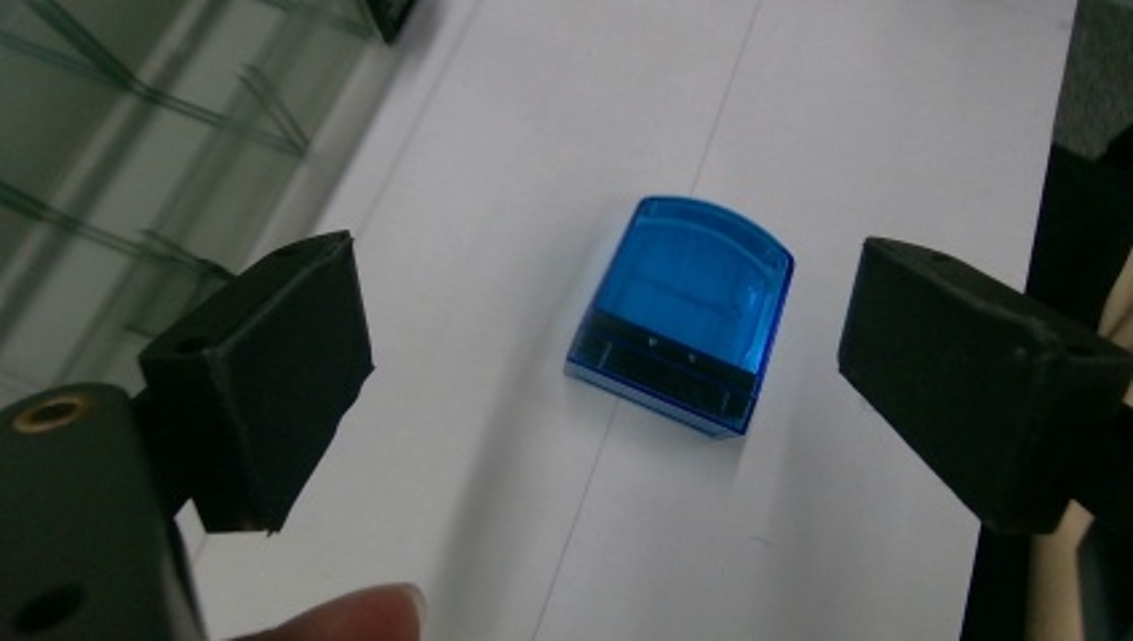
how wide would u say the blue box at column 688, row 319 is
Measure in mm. Probably around 48 millimeters.
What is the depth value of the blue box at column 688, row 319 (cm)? Approximately 15.8 centimeters.
